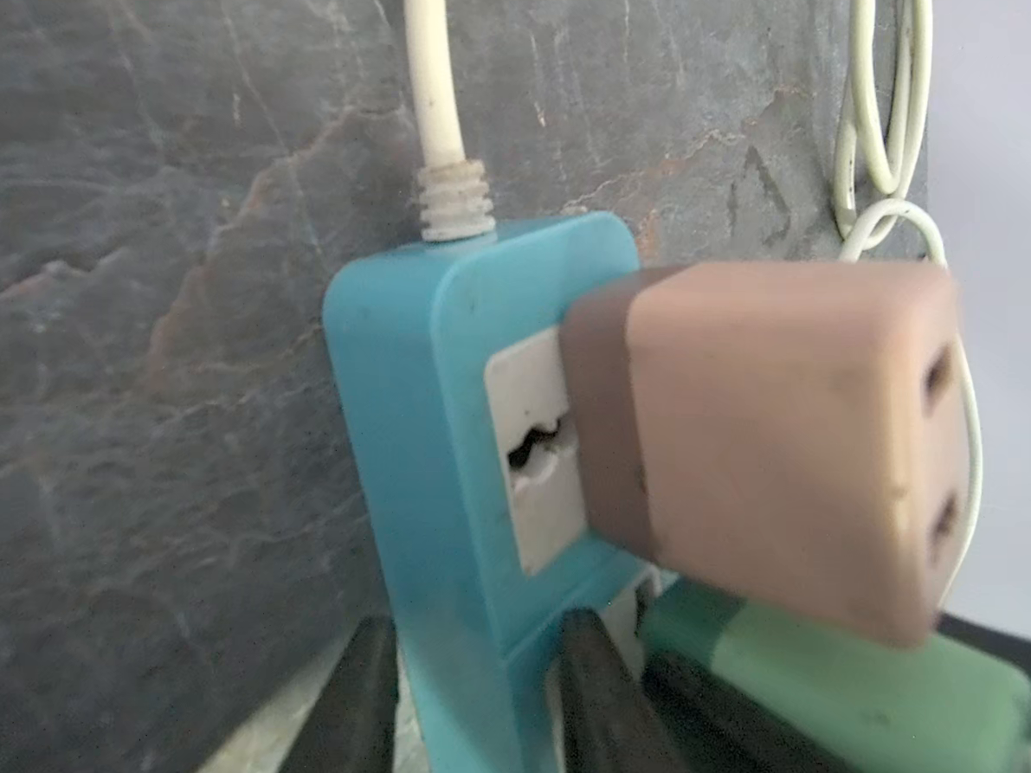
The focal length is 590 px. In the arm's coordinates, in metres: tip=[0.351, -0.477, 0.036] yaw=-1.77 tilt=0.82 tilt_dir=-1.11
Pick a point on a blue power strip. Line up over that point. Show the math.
Blue power strip: at (433, 392)
Spot straight below the gripper: (460, 654)
Error right in the picture ≈ -0.011 m
Error up in the picture ≈ 0.042 m
Picture right, in the arm's axes = (cos(yaw), sin(yaw)) = (cos(-1.77), sin(-1.77)) = (-0.198, -0.980)
Picture up, in the arm's axes = (-sin(yaw), cos(yaw)) = (0.980, -0.198)
Move = error right * picture right + error up * picture up = -0.011 * (-0.198, -0.980) + 0.042 * (0.980, -0.198) = (0.043, 0.002) m
Target = tip + move = (0.351, -0.477) + (0.043, 0.002) = (0.394, -0.475) m
Distance to move = sqrt(0.043^2 + 0.002^2) = 0.043 m
Already lined up (within 0.02 m)? 0.043 >= 0.02, so no
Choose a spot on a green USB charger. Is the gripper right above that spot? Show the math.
Green USB charger: at (883, 705)
Spot straight below the gripper: (460, 654)
Error right in the picture ≈ 0.026 m
Error up in the picture ≈ 0.005 m (measured in the arm's xy plane; from this camera angle, the point appears below the landing spot)
Picture right, in the arm's axes = (cos(yaw), sin(yaw)) = (cos(-1.77), sin(-1.77)) = (-0.198, -0.980)
Picture up, in the arm's axes = (-sin(yaw), cos(yaw)) = (0.980, -0.198)
Move = error right * picture right + error up * picture up = 0.026 * (-0.198, -0.980) + 0.005 * (0.980, -0.198) = (0.000, -0.026) m
Target = tip + move = (0.351, -0.477) + (0.000, -0.026) = (0.351, -0.503) m
Distance to move = sqrt(0.000^2 + (-0.026)^2) = 0.026 m
Lined up (within 0.02 m)? 0.026 >= 0.02, so no
